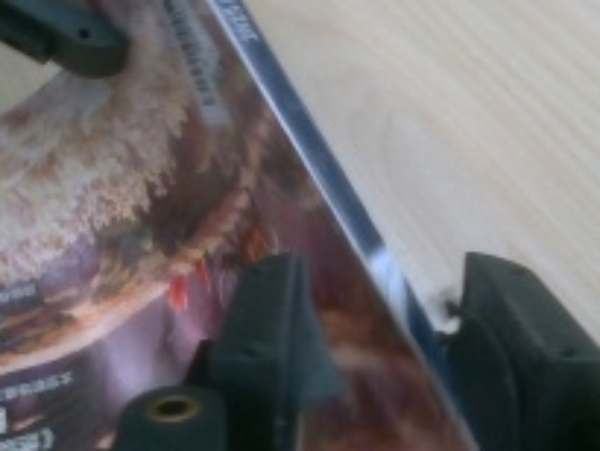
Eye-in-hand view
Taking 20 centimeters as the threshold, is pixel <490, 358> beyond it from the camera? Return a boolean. False
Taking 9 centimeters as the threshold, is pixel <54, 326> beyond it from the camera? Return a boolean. True
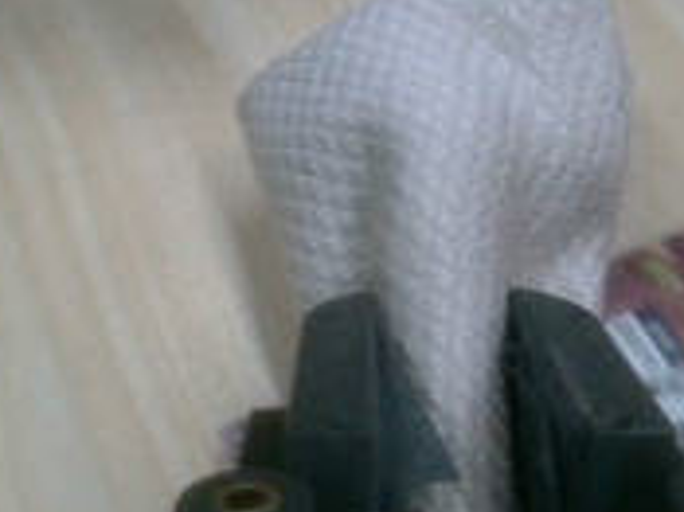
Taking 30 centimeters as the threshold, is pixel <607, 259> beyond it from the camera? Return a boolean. False
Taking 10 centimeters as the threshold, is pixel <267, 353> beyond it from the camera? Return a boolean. True
